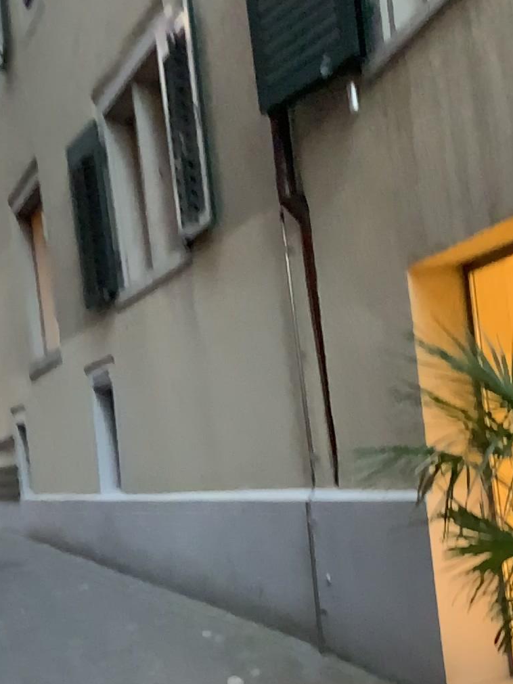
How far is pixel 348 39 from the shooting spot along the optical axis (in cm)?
469

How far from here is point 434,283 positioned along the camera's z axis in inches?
175

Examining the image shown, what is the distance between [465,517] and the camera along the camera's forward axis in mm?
2641

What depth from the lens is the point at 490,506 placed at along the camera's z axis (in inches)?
102

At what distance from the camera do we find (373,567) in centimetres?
477
